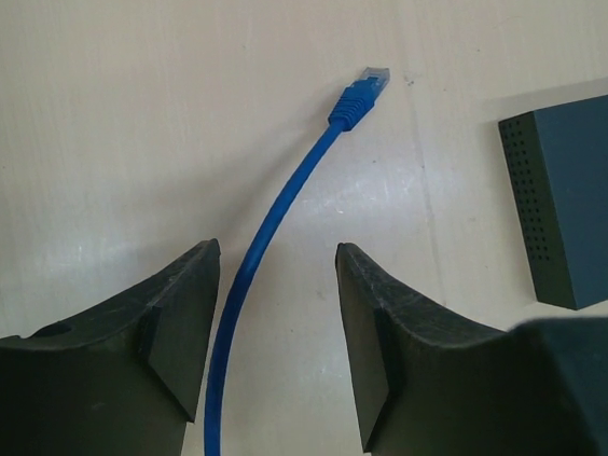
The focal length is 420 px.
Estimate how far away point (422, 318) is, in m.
0.079
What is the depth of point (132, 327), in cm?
7.4
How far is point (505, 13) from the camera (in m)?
0.223
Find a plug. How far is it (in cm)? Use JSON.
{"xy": [372, 84], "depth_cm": 19.2}
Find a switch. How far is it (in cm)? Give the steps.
Position in the image: (582, 198)
Edges: (566, 104), (605, 299)
Apparent size = sqrt((605 - 566)**2 + (299 - 104)**2) = 199 px
True size ~ 9.6 cm
Distance from the camera = focal length * true size / apparent size = 420 * 9.6 / 199 = 20.3 cm
